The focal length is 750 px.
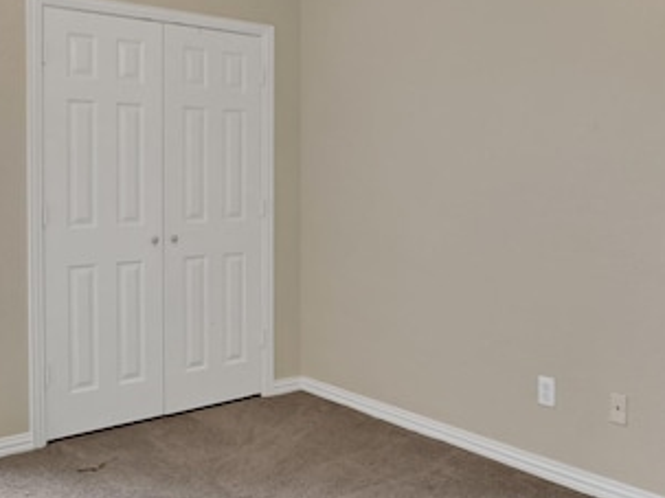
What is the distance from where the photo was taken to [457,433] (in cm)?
350

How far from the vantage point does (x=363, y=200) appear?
3895 mm

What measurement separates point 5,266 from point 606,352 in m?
2.53

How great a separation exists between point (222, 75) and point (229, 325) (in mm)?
1332

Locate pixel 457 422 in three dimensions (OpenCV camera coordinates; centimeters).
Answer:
(57, 78, 351)

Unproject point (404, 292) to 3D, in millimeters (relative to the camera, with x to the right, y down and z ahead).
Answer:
(351, 210, 3719)

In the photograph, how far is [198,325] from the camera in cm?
394

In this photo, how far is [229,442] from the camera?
3526 mm

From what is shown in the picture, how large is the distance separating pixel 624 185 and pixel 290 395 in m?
2.20

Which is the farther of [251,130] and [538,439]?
[251,130]

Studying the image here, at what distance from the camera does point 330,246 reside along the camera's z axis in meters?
4.12

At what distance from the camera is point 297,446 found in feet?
11.5

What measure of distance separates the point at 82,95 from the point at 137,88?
276mm

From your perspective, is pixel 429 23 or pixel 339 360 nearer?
pixel 429 23

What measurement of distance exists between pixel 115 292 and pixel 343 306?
1194 millimetres

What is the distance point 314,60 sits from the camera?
410 centimetres

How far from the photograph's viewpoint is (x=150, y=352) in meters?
3.77

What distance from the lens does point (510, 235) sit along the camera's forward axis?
10.6 ft

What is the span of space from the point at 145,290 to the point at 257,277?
0.67 meters

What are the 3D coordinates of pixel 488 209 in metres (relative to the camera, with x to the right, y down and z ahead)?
(0.68, -0.18, 3.30)

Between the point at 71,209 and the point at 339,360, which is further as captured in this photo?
the point at 339,360
